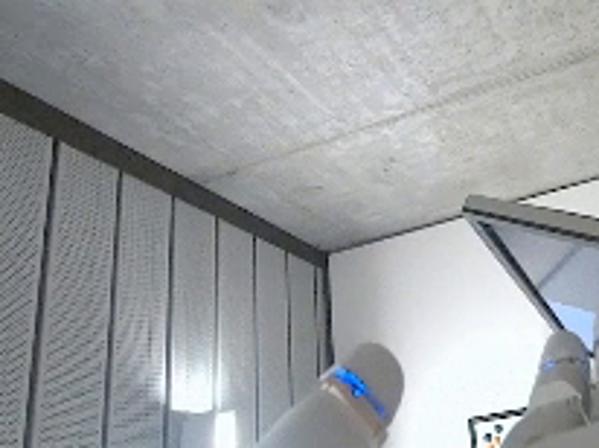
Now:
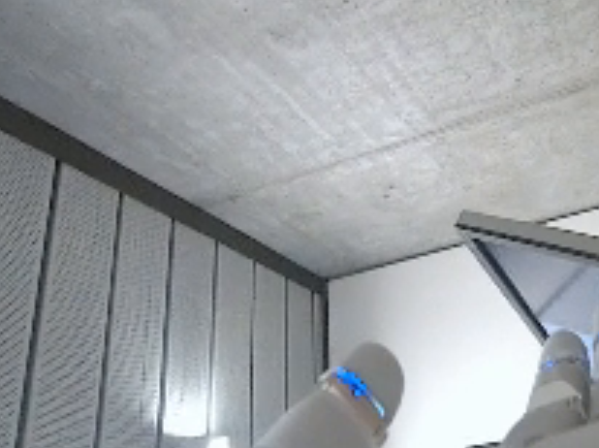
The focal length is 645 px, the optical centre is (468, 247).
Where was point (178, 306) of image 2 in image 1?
[181, 284]
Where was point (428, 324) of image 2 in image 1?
[430, 297]
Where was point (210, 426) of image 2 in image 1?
[217, 401]
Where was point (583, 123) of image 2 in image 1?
[584, 94]
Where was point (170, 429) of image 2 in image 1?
[177, 405]
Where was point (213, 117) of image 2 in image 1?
[211, 94]
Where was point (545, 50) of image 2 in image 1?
[546, 21]
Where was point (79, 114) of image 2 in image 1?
[76, 93]
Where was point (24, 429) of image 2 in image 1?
[33, 409]
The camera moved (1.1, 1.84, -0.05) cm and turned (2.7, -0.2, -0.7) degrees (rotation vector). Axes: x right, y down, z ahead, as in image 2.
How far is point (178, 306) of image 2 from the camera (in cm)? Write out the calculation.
In image 1: (181, 284)
Lens distortion: small
With the camera's turn undone = (181, 284) rotated by (-2.7, 0.2, 0.7) degrees = (182, 311)
Disparity in y = 311 - 306 = 5 px, too small to triangulate
Depth by eye ≈ 197.1 cm
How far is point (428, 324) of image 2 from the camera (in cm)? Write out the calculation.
In image 1: (430, 297)
Lens distortion: small, but non-square pixels can throw off triangulation
Depth by eye ≈ 258.0 cm
